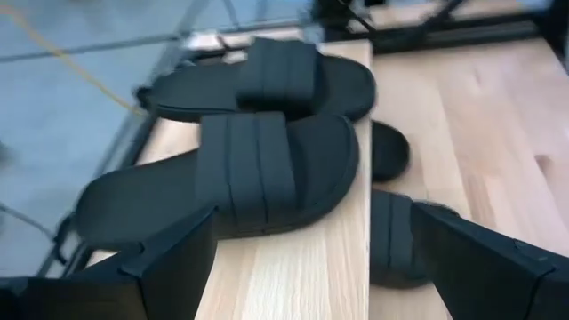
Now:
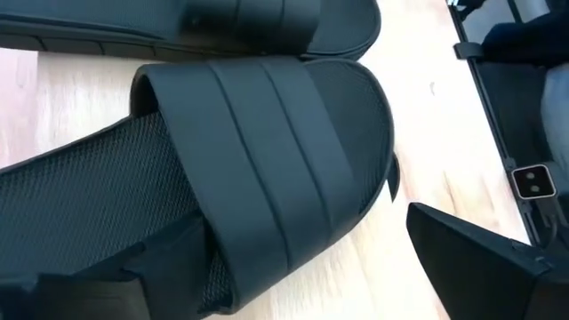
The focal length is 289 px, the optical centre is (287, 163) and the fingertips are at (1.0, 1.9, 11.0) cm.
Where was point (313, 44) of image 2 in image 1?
[324, 109]
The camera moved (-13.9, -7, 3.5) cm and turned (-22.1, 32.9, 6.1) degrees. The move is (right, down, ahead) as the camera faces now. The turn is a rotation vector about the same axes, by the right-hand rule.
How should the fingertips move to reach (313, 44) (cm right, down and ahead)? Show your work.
In image 1: (324, 109)
Lens distortion: small
With the camera's turn undone = (324, 109) rotated by (22.1, -32.9, -6.1) degrees = (121, -35)
Shift in x = 121 − 313 = -192 px
Pixels from centre = 121 − 287 = -166 px
Depth = (focal length × move right − pixels from centre × move ahead) ÷ shift = (289 × (-13.9) − (-166) × 3.5) ÷ (-192) = (-4017.1 − (-581)) ÷ (-192) = -3436.1 ÷ (-192) = 17.9 cm
Right of the camera = (x − centre x) × depth ÷ focal length = (313 − 287) × 17.9 ÷ 289 = 1.6 cm
Down from the camera = (y − centre y) × depth ÷ focal length = (44 − 163) × 17.9 ÷ 289 = -7.4 cm
Offset = (right, down, depth) − fingertips = (1.6, -7.4, 17.9) − (1.0, 1.9, 11.0) = (0.6, -9.3, 6.9) cm
If I closed now, would that point be between the fingertips? no
